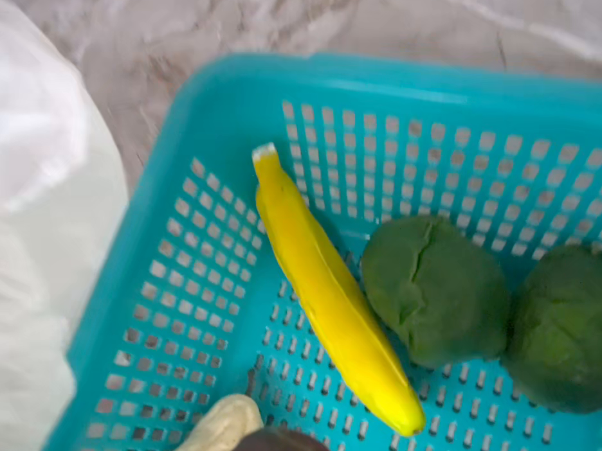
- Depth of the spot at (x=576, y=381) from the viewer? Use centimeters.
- 18.5 cm
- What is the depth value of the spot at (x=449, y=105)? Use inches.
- 7.5 in
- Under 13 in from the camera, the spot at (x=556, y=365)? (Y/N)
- Y
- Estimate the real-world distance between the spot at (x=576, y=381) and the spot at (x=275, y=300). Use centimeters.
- 16.5 cm
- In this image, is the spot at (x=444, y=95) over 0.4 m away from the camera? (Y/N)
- N
